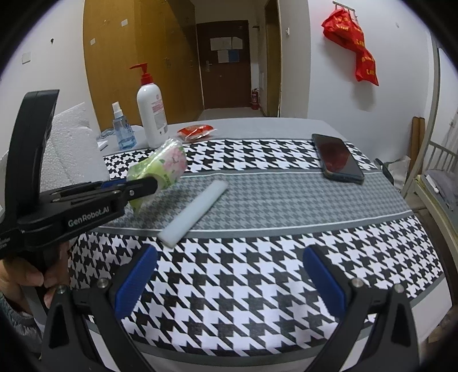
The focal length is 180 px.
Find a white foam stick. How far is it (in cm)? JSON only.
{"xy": [182, 224], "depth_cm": 18.4}
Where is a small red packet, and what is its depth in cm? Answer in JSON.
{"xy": [194, 132], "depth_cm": 35.7}
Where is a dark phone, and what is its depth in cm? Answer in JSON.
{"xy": [339, 166], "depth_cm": 25.0}
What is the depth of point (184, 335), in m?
0.104
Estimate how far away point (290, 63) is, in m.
1.221
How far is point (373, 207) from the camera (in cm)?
18.9
